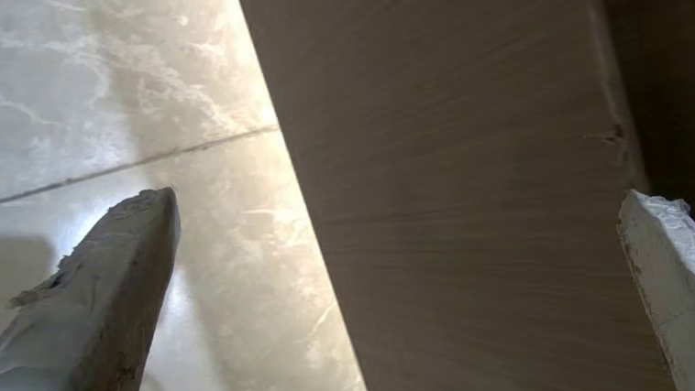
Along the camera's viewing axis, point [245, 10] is 38.7 cm out.
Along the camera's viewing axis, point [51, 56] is 52.6 cm out.
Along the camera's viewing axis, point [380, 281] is 32.7 cm out.
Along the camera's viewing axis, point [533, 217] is 20.9 cm out.
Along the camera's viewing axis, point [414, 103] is 25.2 cm out.
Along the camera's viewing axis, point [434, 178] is 25.5 cm out.
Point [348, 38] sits 28.3 cm from the camera.
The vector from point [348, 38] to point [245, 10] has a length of 13.1 cm.
